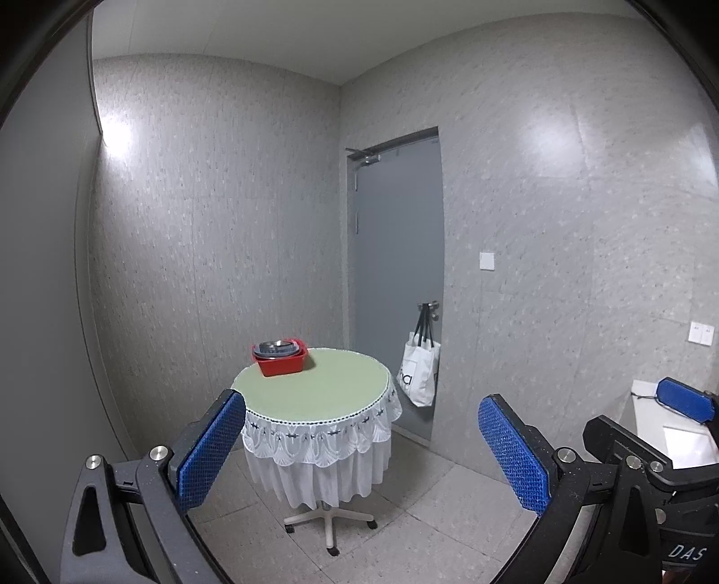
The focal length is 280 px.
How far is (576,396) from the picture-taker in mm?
824

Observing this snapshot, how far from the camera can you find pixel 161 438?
1.153 meters

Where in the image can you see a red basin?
(281,362)

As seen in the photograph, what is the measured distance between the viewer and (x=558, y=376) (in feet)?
2.947

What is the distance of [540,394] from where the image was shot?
0.966 m

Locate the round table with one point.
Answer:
(324,391)
